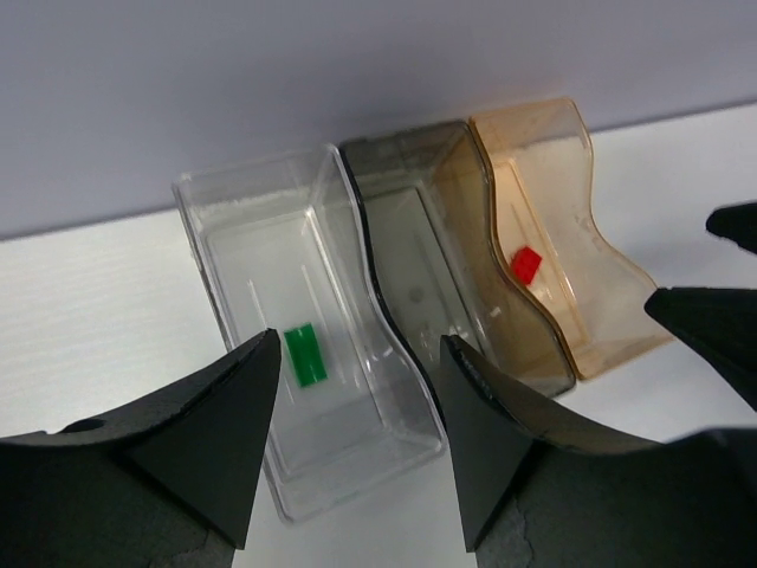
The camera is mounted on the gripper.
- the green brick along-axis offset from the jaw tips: 5.1 cm
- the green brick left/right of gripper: Left
